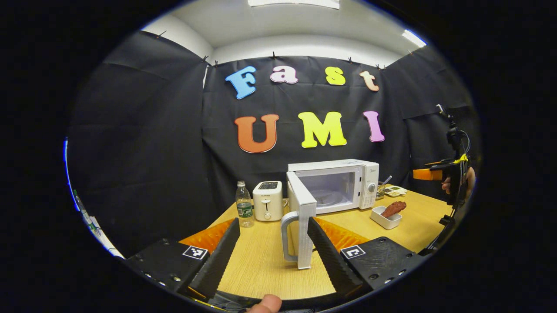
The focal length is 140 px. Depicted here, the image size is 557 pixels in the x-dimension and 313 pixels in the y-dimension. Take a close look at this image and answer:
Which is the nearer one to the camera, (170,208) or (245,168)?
(170,208)

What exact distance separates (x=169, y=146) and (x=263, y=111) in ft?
2.218

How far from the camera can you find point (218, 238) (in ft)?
0.301

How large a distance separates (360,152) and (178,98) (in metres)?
1.347

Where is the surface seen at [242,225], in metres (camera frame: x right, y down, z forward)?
(-0.136, 0.302, 0.481)

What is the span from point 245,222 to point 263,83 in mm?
1047

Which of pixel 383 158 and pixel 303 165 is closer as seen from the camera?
pixel 303 165

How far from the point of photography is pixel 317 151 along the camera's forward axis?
93.9 cm

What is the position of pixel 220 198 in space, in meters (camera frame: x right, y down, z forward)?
(-0.398, 0.324, 0.894)

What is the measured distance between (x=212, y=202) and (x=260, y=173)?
1.394 ft

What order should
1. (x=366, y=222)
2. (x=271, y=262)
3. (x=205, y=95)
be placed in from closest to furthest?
(x=271, y=262), (x=366, y=222), (x=205, y=95)

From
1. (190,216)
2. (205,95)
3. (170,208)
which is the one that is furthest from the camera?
(205,95)

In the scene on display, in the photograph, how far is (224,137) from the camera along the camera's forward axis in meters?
0.891

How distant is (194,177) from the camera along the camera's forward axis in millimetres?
767

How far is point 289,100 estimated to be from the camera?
93.8 cm

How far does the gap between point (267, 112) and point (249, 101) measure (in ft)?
0.556

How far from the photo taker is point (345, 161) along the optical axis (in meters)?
0.648

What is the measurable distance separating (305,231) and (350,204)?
1.531 ft

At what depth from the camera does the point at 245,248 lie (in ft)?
1.130

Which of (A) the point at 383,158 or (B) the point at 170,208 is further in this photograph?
(A) the point at 383,158

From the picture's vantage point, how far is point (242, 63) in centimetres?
92.4

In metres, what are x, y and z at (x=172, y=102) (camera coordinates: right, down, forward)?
(-0.648, -0.397, 0.618)

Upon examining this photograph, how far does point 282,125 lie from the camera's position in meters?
0.935
